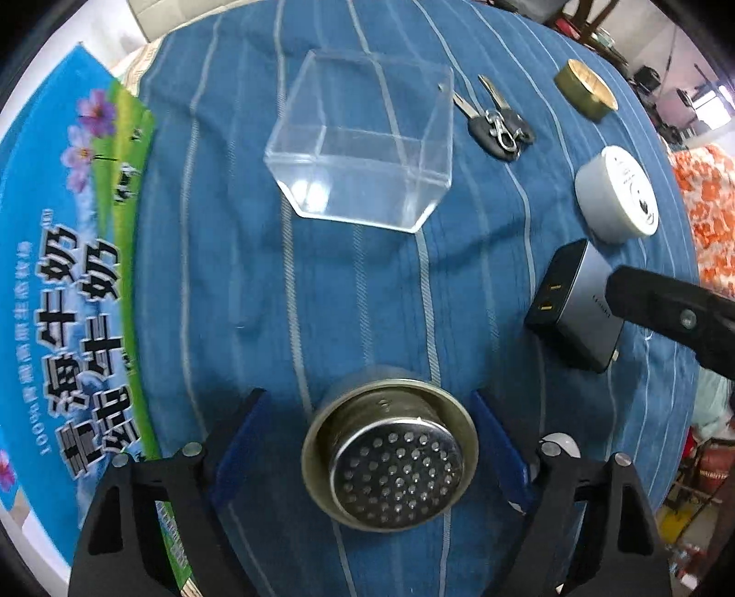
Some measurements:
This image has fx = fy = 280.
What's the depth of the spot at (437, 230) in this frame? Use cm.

About 14.5 cm.

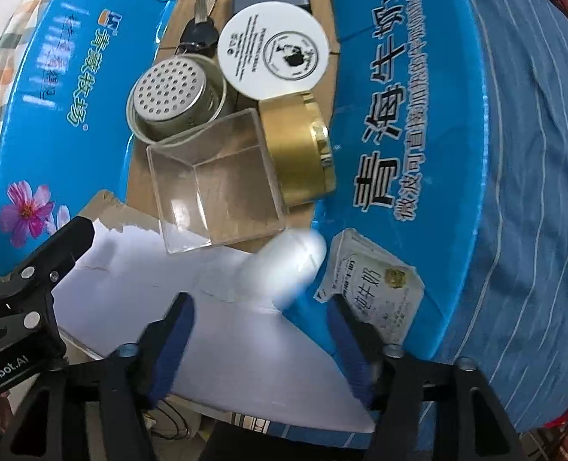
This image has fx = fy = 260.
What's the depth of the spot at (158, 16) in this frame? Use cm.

About 16.3 cm.

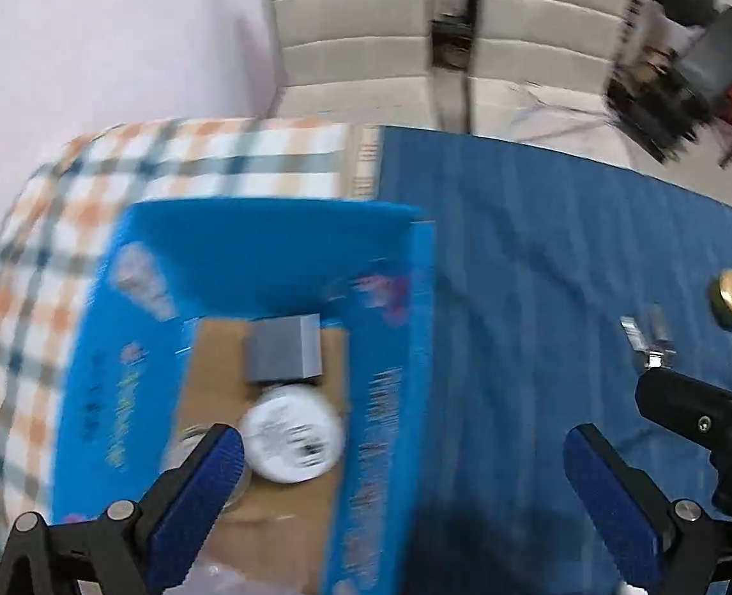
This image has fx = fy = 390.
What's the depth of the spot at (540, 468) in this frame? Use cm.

About 28.0 cm.

